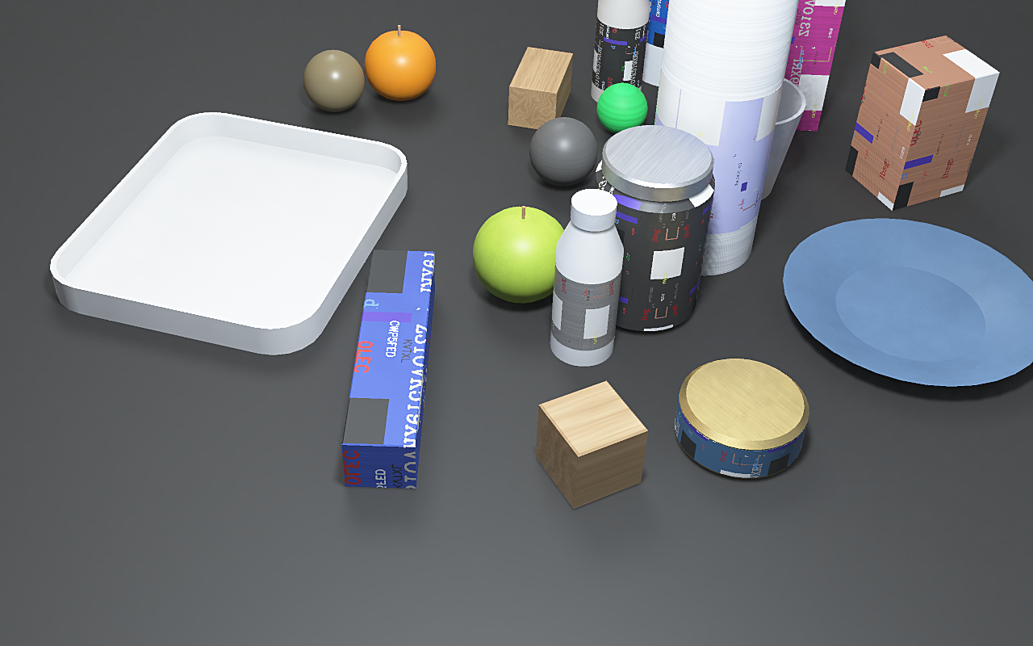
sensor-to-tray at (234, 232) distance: 1013 mm
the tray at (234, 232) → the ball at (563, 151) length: 270 mm
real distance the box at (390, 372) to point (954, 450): 380 mm
